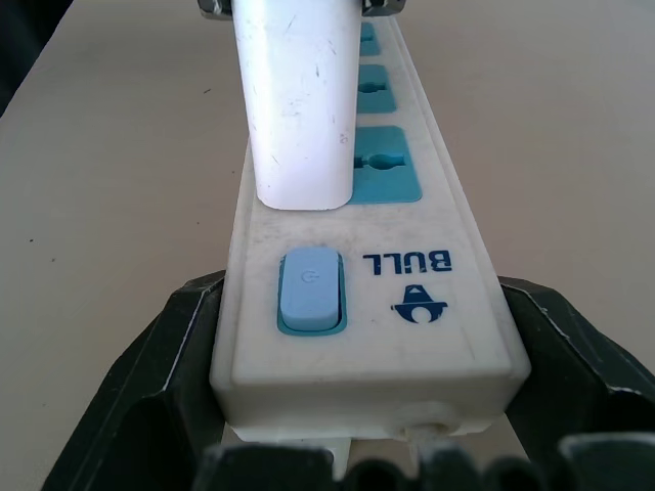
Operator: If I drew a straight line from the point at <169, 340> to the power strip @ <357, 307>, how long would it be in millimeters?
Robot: approx 34 millimetres
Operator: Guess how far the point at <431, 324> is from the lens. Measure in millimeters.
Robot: 74 millimetres from the camera.
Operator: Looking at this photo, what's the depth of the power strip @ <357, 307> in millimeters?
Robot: Around 77 millimetres.
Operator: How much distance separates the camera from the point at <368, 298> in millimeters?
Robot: It's 78 millimetres away.
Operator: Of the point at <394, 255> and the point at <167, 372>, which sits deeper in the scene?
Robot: Looks like the point at <394, 255>.
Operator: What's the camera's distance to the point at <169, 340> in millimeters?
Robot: About 67 millimetres from the camera.
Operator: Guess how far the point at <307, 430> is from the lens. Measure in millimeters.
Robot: Roughly 77 millimetres.
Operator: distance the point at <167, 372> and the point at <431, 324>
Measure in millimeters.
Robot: My estimate is 45 millimetres.
